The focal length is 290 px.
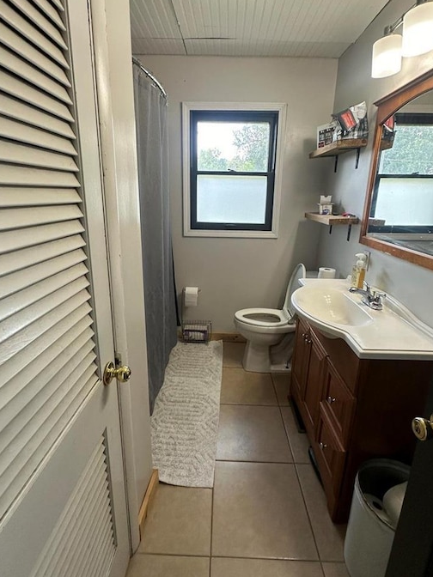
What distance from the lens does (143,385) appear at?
130 cm

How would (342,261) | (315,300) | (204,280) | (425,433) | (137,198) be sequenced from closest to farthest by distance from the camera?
1. (425,433)
2. (137,198)
3. (315,300)
4. (342,261)
5. (204,280)

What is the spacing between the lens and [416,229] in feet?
4.47

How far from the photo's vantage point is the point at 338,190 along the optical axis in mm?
2166

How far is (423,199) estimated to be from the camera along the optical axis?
4.32 ft

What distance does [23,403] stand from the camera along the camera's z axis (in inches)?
19.9

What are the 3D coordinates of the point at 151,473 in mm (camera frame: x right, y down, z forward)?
(-322, 910, 1486)

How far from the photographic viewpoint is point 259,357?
246 centimetres

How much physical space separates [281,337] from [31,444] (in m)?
2.00

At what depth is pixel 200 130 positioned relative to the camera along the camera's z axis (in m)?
2.43

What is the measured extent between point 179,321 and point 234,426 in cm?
125

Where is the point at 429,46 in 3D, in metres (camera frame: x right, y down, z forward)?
(0.89, -1.01, 1.16)

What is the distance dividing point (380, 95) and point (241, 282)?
170 centimetres

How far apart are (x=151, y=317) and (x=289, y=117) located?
6.37 ft

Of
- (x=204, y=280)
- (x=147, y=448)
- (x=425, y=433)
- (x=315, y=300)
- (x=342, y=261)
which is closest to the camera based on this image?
(x=425, y=433)

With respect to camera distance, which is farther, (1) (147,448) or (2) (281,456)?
(2) (281,456)

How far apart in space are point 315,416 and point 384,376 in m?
0.59

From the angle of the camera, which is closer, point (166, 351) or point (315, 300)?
point (315, 300)

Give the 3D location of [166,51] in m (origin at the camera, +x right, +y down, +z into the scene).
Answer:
(-0.39, -1.86, 2.17)

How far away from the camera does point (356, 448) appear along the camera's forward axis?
1.22 m

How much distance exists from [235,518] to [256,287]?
5.78ft

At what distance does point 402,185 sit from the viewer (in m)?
1.45

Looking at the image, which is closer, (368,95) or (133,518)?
(133,518)
